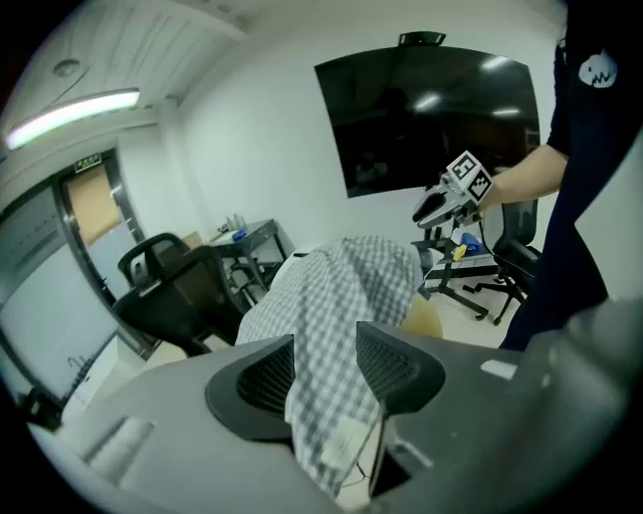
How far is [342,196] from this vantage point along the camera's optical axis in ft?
3.932

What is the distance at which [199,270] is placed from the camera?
0.475 meters

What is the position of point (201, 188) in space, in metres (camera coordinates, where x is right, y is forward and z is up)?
(-1.635, 1.620, 0.862)

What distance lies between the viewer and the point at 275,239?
1608 millimetres

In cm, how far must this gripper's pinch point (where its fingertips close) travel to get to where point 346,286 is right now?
20.8

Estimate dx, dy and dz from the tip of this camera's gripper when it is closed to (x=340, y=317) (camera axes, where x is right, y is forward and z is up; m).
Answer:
(0.022, 0.149, -0.064)

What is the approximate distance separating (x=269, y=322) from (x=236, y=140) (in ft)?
5.559

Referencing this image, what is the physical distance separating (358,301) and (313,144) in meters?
1.214

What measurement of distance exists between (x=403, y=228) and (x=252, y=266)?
1338mm

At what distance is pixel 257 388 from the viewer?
61 mm

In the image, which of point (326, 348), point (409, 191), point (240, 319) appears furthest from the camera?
point (409, 191)

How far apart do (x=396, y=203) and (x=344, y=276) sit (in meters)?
1.015

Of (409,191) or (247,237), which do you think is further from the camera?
(247,237)

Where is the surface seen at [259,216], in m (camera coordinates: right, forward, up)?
(-0.698, 1.566, 0.396)

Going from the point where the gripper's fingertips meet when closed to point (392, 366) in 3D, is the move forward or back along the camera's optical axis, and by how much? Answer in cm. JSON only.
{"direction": "back", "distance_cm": 3.9}

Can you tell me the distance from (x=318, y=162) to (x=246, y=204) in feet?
3.093

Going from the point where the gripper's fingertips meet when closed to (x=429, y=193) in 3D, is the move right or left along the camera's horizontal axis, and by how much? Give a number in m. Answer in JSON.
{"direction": "right", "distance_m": 0.259}

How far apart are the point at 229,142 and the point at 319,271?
5.625ft

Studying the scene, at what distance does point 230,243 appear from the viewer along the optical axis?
1.191 metres

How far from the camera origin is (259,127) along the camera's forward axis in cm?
105.8

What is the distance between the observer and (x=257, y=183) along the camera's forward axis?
1361 mm

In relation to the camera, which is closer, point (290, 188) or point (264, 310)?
point (264, 310)

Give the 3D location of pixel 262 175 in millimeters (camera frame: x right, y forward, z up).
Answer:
(-579, 1299, 738)

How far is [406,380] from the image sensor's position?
5.9 cm

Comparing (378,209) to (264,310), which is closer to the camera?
(264,310)

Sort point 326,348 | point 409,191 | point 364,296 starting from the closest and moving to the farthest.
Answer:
point 326,348, point 364,296, point 409,191

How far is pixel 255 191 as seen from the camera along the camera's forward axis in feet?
4.641
